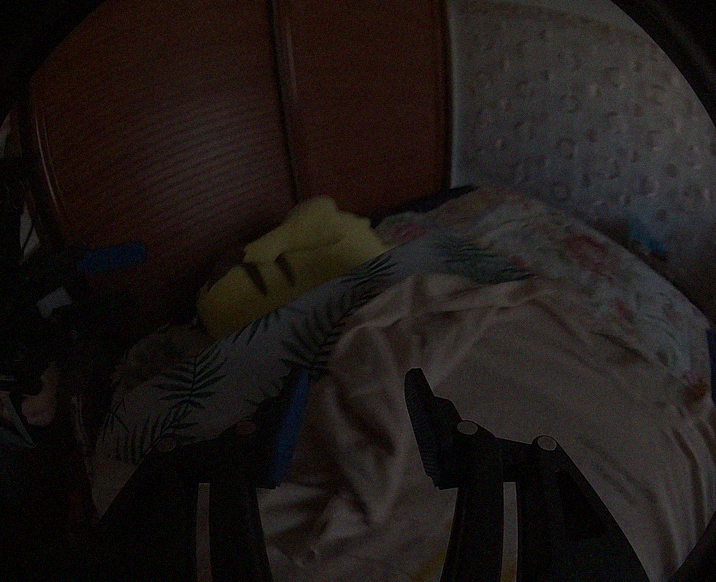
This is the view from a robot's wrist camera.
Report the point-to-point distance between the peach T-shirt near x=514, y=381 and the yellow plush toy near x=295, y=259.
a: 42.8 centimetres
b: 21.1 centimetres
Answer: a
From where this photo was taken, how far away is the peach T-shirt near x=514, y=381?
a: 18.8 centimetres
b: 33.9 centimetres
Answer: a
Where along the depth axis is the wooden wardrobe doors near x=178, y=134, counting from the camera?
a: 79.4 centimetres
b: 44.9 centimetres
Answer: b
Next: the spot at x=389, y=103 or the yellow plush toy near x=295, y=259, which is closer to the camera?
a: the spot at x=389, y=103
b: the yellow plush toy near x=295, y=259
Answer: b
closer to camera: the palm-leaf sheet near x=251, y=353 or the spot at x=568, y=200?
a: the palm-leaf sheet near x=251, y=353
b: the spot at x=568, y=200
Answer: a
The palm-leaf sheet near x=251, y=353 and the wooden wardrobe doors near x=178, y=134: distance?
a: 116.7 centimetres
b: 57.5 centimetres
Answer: b
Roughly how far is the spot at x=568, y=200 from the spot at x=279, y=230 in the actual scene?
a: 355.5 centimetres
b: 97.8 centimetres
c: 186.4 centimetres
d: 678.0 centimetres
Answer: c
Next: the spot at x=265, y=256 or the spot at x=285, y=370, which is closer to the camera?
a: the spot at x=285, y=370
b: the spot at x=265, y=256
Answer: a
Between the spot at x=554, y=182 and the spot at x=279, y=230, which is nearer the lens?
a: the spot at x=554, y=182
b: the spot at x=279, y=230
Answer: b
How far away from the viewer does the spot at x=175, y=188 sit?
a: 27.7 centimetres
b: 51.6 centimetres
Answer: b
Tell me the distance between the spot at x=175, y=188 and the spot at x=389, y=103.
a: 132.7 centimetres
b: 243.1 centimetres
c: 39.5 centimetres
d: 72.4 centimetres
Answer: d
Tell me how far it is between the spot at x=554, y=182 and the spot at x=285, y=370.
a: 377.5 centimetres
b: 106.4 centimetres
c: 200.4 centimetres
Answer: c
